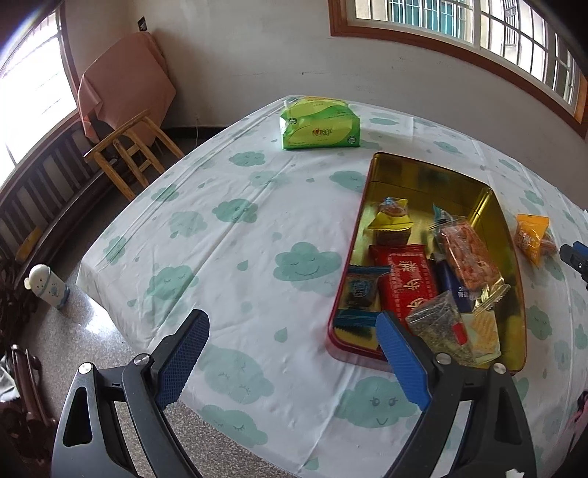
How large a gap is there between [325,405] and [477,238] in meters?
0.210

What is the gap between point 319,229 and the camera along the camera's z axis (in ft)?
0.816

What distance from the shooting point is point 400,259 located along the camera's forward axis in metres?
0.198

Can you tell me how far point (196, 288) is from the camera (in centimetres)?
21.7

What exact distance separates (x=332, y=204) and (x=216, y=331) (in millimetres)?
193

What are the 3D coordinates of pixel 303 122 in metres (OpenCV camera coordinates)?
(0.017, -0.212, 0.334)

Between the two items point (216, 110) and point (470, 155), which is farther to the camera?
point (216, 110)

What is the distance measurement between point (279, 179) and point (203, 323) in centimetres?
24.9

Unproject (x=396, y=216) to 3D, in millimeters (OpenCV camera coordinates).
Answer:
(93, -30, 186)

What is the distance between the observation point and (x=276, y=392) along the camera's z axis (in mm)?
154

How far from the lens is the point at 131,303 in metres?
0.209

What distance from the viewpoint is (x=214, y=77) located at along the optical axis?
4.224 feet

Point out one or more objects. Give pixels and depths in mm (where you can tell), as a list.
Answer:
- dark seaweed packet [439, 329]: 126 mm
- desk [228, 235]: 256 mm
- gold tin [506, 237]
- orange packet [529, 237]
- red packet [408, 283]: 182 mm

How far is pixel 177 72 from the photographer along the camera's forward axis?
1.353m

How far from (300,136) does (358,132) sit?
0.098 meters

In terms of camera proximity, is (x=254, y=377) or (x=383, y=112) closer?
(x=254, y=377)

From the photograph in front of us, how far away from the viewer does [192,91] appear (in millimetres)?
1469

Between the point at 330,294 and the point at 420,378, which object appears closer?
the point at 420,378
